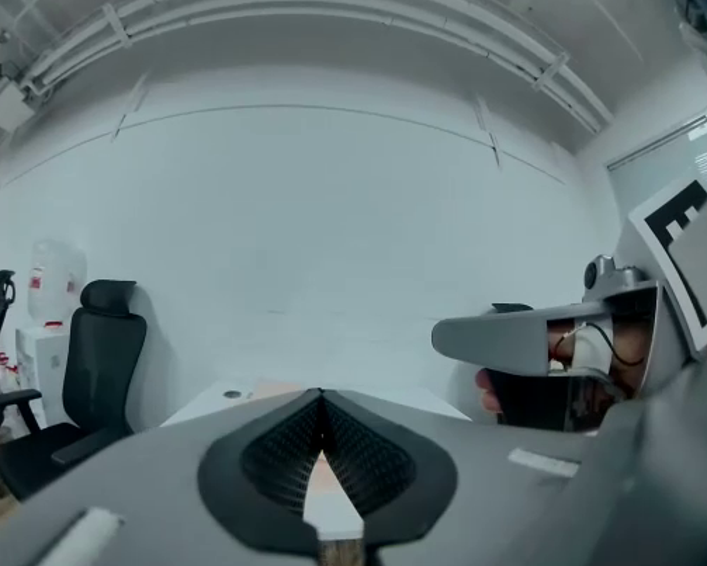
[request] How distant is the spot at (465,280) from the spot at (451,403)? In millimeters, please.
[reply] About 601mm.
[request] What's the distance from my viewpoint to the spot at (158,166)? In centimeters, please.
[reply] Maybe 75.8cm.
